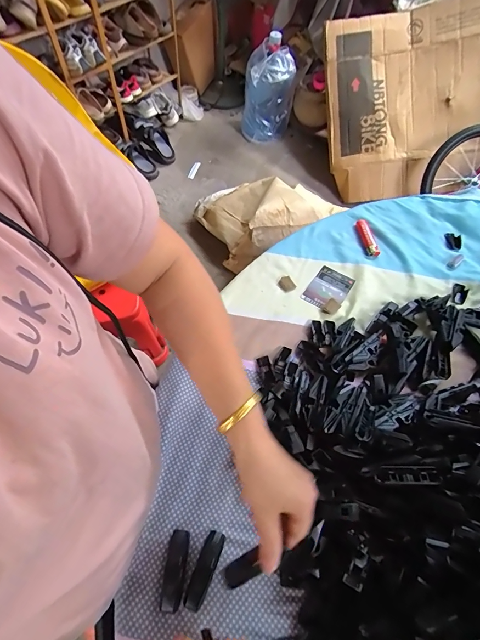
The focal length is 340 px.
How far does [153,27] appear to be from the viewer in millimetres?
1816

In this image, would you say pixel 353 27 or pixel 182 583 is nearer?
pixel 182 583

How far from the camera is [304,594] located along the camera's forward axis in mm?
367

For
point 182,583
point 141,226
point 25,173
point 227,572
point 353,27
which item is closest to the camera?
point 25,173

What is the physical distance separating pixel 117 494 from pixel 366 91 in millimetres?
2272

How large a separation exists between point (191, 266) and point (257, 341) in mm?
202

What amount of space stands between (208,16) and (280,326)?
2.607 meters

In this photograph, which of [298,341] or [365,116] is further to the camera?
[365,116]

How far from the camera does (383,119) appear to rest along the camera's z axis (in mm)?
1821

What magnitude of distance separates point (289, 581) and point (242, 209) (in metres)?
1.472

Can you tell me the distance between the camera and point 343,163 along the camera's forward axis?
1.953 m

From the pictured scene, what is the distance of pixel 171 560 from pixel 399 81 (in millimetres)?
2269

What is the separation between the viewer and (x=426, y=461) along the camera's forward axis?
0.402 metres

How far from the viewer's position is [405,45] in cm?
192.0

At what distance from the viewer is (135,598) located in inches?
14.46

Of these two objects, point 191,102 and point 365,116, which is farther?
point 191,102

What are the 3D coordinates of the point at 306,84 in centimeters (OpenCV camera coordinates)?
(43.3, -152.9, 224.4)

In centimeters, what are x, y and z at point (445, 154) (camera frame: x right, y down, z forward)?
(105.5, -84.4, 175.4)

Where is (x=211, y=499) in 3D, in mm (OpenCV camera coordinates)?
(-34, 216, 409)

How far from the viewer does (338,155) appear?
6.424ft

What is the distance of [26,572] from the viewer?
7.87 inches

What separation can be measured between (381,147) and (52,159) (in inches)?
78.58

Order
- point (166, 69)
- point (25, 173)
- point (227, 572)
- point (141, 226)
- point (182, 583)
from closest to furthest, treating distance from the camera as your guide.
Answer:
point (25, 173), point (141, 226), point (227, 572), point (182, 583), point (166, 69)
